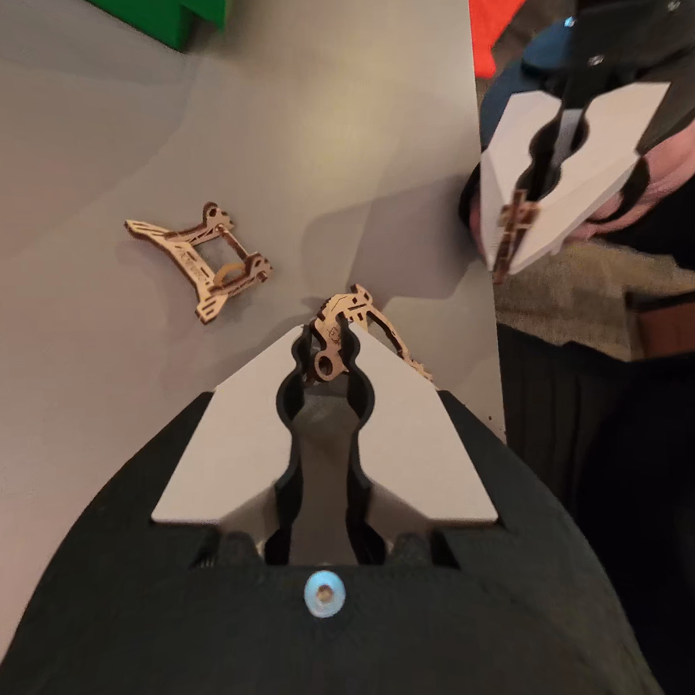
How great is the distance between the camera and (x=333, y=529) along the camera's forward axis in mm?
166

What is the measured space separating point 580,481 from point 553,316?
1.34 m

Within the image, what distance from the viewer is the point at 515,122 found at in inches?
6.92

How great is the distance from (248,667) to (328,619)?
11mm

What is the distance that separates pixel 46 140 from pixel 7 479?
0.14m

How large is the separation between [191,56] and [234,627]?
23.4 centimetres

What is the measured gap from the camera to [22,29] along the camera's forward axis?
0.455ft

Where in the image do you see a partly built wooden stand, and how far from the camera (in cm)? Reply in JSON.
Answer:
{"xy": [203, 261], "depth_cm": 15.8}

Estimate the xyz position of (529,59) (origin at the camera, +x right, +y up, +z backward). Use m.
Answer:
(0.094, 0.150, -0.189)

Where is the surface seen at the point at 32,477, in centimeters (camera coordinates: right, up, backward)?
(-11.7, -4.8, -11.6)

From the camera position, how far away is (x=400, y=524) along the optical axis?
6.6 centimetres

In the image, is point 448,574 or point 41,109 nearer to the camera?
point 448,574

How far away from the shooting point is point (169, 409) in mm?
141

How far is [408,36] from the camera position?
25.0 cm

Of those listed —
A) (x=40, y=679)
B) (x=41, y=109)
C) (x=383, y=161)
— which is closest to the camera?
(x=40, y=679)

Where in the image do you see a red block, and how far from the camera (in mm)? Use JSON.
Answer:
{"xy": [498, 7], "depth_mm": 1251}

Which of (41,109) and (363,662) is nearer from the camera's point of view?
(363,662)

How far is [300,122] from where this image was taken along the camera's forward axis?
196 millimetres

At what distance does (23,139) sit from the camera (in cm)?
13.2

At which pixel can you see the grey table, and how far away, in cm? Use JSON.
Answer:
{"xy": [56, 350], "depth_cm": 12.6}
